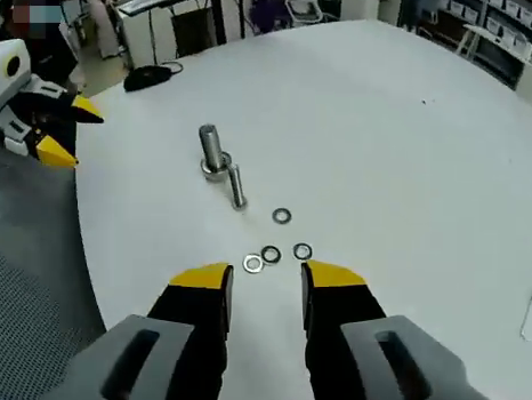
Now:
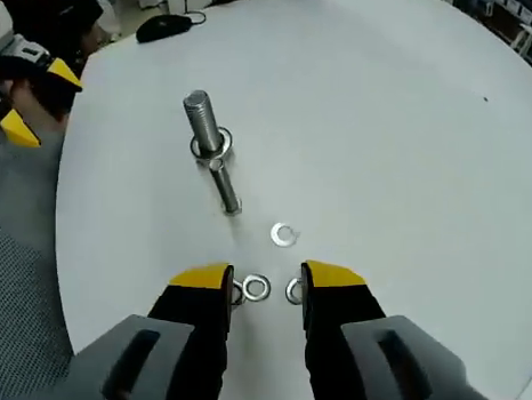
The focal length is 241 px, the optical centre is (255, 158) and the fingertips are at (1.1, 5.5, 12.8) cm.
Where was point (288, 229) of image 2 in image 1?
[287, 212]
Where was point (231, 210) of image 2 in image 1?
[240, 205]
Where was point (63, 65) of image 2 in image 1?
[85, 101]
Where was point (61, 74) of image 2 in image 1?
[85, 108]
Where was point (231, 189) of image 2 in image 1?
[241, 186]
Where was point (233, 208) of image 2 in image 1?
[242, 203]
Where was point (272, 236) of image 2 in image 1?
[273, 218]
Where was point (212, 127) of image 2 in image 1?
[218, 150]
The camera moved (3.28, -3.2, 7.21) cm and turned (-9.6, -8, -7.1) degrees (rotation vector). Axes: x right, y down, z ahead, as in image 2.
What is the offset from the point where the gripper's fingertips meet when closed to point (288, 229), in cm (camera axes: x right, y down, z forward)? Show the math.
In image 1: (287, 212)
Lens distortion: small
With the camera's turn undone = (287, 212) rotated by (9.6, 8, 7.1) degrees = (316, 177)
Parallax in y = 177 - 229 = -52 px
Pixels from centre = 177 - 158 = 19 px
Depth = (focal length · move down - pixels from centre · move ahead) / parallax = (241 · (-3.2) - 19 · 7.21) / (-52) = (-771.2 - 136.99) / (-52) = -908.19 / (-52) = 17.5 cm
Right of the camera ≈ 2.5 cm
Down from the camera ≈ 5.4 cm
Offset = (right, down, depth) - fingertips = (2.5, 5.4, 17.5) - (1.1, 5.5, 12.8) = (1.4, -0.1, 4.7) cm
Between the fingers? no
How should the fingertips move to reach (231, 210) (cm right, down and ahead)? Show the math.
In image 1: (240, 205)
Lens distortion: small
With the camera's turn undone = (240, 205) rotated by (9.6, 8, 7.1) degrees = (271, 164)
Parallax in y = 164 - 210 = -46 px
Pixels from centre = 164 - 158 = 6 px
Depth = (focal length · move down - pixels from centre · move ahead) / parallax = (241 · (-3.2) - 6 · 7.21) / (-46) = (-771.2 - 43.26) / (-46) = -814.46 / (-46) = 17.7 cm
Right of the camera ≈ -1.8 cm
Down from the camera ≈ 4.0 cm
Offset = (right, down, depth) - fingertips = (-1.8, 4.0, 17.7) - (1.1, 5.5, 12.8) = (-2.9, -1.5, 4.9) cm
Between the fingers? no
